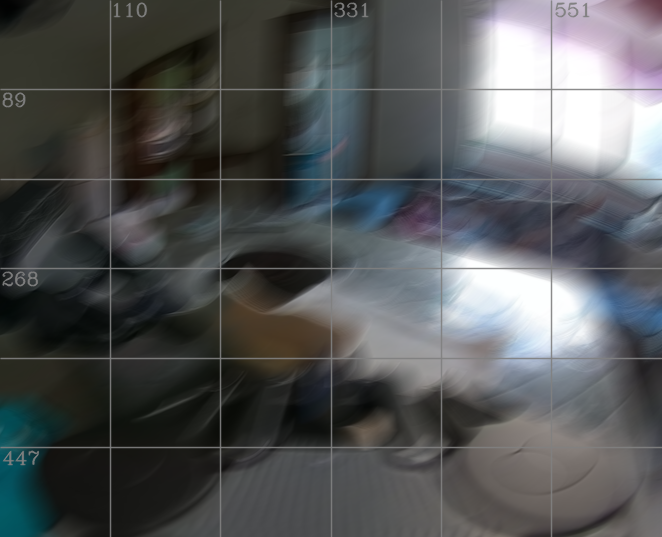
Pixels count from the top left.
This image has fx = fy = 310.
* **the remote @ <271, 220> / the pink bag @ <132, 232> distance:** 35.0 centimeters
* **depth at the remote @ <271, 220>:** 77.3 centimeters
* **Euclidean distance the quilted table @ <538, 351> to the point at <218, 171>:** 311.7 centimeters
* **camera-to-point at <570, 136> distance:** 192.9 centimeters
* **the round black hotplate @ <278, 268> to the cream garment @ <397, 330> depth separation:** 17.7 centimeters
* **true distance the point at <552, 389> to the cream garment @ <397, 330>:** 21.9 centimeters
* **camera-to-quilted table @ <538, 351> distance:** 34.4 centimeters
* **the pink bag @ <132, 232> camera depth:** 53.4 centimeters
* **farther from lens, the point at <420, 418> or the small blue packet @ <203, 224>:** the small blue packet @ <203, 224>
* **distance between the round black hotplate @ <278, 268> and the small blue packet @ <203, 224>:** 31.7 centimeters
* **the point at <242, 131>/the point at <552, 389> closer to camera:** the point at <552, 389>
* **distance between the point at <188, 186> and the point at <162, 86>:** 225.3 centimeters
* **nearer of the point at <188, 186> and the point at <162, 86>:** the point at <188, 186>
